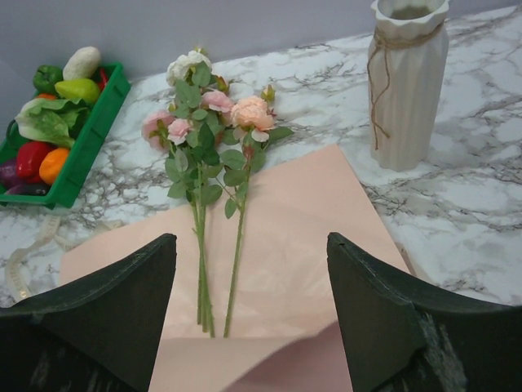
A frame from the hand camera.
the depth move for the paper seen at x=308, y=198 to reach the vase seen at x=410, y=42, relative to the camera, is closer
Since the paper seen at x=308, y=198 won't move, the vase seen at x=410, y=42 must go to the left in the image to meet it.
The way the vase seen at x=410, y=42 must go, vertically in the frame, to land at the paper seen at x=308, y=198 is down.
